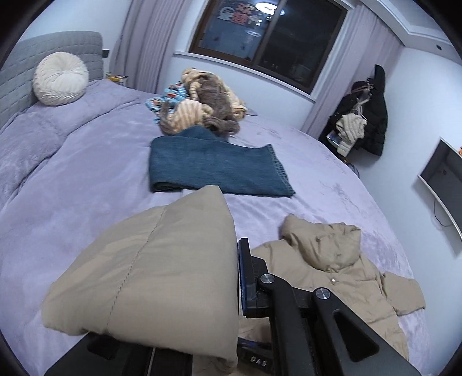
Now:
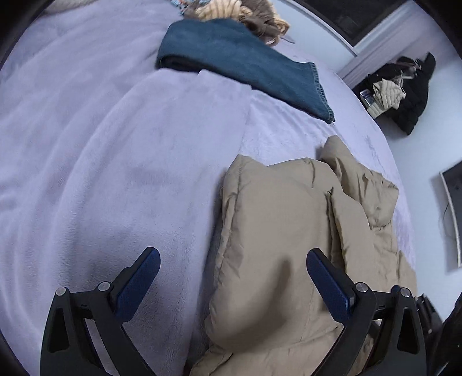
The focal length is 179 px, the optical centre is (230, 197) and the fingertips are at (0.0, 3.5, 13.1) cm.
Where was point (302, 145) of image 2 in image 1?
[266, 229]
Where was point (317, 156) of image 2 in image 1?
[279, 234]
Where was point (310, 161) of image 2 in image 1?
[269, 244]
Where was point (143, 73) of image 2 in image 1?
[143, 197]
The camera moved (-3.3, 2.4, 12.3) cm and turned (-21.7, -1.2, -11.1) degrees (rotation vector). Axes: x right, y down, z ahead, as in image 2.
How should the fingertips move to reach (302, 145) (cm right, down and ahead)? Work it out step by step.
In image 1: (266, 229)
Lens distortion: too large to triangulate
Depth by eye ~ 27.1 cm
Right of the camera ~ 11.9 cm
Down from the camera ~ -8.6 cm
Offset = (right, down, depth) - fingertips = (11.9, -8.6, 27.1) - (0.0, 3.5, 13.1) = (11.9, -12.1, 14.0) cm
If I closed now, would that point be between the fingertips? no
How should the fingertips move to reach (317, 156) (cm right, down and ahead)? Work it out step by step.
In image 1: (279, 234)
Lens distortion: too large to triangulate
Depth by eye ~ 27.9 cm
Right of the camera ~ 15.0 cm
Down from the camera ~ -7.0 cm
Offset = (right, down, depth) - fingertips = (15.0, -7.0, 27.9) - (0.0, 3.5, 13.1) = (15.0, -10.5, 14.8) cm
If I closed now, would that point be between the fingertips? no
